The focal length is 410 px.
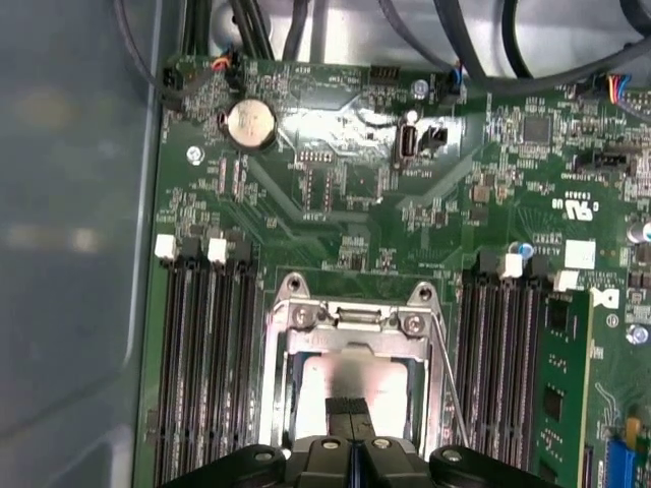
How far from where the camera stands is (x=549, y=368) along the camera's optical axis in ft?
0.52

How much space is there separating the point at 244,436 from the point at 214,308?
56 millimetres

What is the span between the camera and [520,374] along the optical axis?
0.17 metres

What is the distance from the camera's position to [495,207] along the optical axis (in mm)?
173

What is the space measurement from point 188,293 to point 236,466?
0.09 meters

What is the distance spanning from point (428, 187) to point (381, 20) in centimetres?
8.4

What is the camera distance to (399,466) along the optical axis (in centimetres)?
9.6

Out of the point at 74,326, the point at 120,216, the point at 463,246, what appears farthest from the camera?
the point at 463,246

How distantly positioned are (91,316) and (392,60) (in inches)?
6.49

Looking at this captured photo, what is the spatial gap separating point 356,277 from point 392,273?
0.01 m

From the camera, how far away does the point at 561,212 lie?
17.3 centimetres

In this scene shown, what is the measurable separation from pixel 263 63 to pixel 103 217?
0.09m

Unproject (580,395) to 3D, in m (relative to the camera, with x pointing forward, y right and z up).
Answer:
(0.140, 0.090, -0.052)

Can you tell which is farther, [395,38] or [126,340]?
[395,38]

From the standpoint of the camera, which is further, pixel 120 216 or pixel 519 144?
pixel 519 144

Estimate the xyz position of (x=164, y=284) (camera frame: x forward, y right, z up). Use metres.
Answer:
(0.169, -0.067, -0.015)

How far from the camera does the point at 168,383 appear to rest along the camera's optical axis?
0.17 meters

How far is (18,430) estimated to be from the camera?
107 mm

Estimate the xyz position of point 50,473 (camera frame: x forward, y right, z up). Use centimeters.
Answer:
(12.2, -8.3, -6.9)

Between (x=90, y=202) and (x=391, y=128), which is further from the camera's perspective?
(x=391, y=128)

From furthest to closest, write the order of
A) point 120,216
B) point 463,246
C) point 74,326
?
point 463,246
point 120,216
point 74,326

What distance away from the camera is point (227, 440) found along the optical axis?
6.64 inches

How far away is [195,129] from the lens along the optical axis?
174mm
